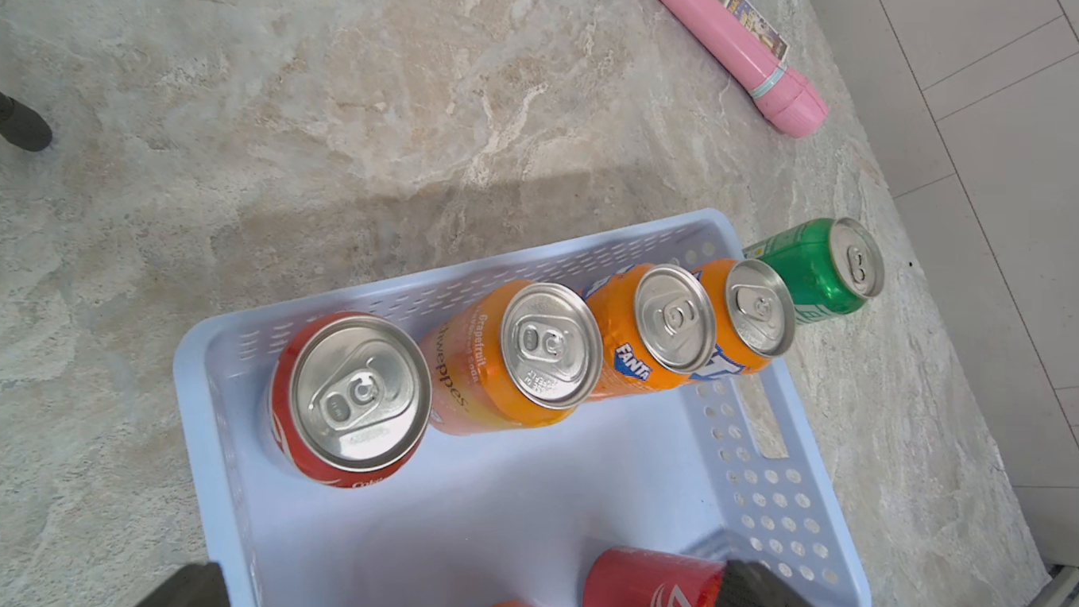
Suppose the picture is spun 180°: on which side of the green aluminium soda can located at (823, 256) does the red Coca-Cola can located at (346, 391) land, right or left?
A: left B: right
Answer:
B
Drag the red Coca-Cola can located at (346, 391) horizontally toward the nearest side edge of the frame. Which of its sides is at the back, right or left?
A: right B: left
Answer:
A
